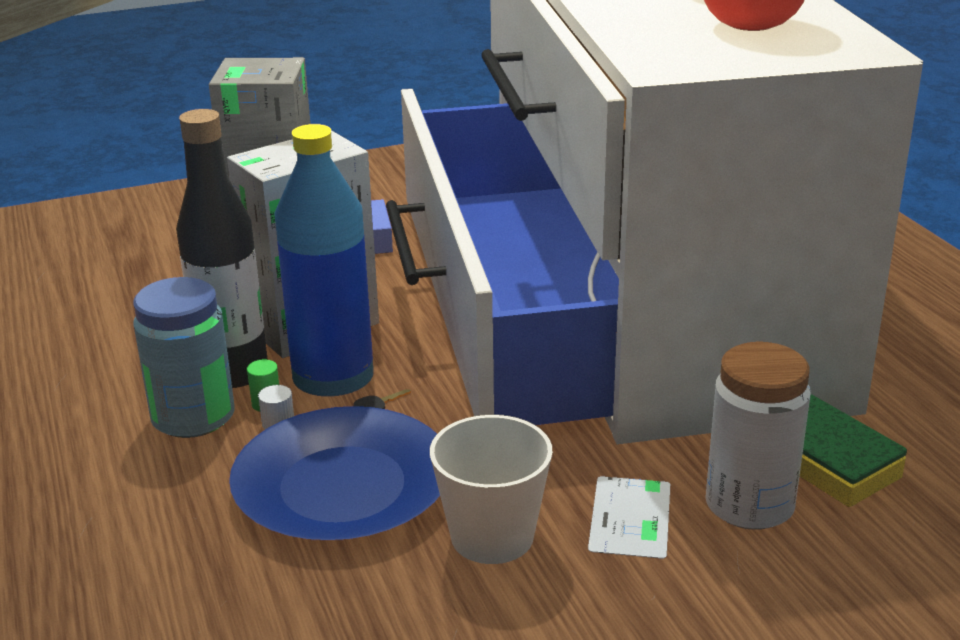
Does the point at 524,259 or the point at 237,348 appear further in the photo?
the point at 524,259

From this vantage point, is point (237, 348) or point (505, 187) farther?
point (505, 187)

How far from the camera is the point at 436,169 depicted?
1123 millimetres

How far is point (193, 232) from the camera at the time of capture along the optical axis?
100.7cm

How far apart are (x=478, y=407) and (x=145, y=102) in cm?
360.8

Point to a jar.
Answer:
(757, 435)

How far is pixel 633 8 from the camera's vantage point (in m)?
1.01

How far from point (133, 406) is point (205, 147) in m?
0.23

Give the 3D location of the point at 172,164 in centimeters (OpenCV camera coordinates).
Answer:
(-92.5, -46.8, 384.8)

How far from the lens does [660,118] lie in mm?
866

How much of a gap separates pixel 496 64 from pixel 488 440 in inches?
14.54

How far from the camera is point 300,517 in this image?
3.008 ft

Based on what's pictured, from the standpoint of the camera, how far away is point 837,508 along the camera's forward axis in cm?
92.4

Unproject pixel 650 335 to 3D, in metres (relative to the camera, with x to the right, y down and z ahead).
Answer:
(0.127, 0.012, 0.952)

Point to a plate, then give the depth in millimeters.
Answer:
(336, 473), 964 millimeters

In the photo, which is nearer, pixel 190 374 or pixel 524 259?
pixel 190 374

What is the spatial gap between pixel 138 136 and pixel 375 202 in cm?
292.7

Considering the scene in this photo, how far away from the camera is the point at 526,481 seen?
2.744 feet

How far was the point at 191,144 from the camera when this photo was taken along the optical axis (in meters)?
0.98
